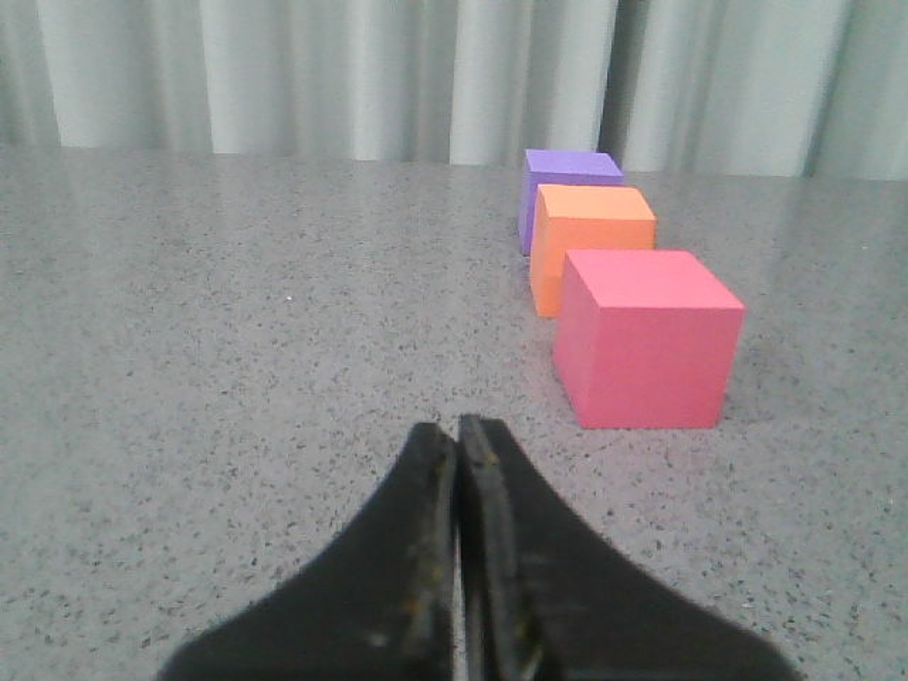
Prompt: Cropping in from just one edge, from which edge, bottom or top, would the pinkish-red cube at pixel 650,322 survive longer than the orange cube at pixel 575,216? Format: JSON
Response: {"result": "top"}

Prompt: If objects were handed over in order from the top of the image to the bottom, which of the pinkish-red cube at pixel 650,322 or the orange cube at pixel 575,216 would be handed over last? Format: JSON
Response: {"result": "the pinkish-red cube"}

